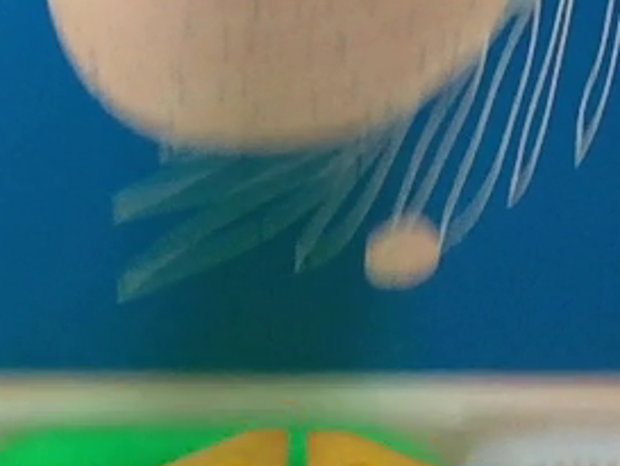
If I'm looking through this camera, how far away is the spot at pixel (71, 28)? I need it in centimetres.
31.5 centimetres.

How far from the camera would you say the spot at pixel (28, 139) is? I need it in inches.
13.5 inches.

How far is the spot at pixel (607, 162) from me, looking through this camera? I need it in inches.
15.5 inches.

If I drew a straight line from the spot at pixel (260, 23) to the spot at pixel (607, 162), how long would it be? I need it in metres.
0.171 metres.

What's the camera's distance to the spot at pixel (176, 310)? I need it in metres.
0.418 metres.

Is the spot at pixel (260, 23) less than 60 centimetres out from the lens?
Yes.

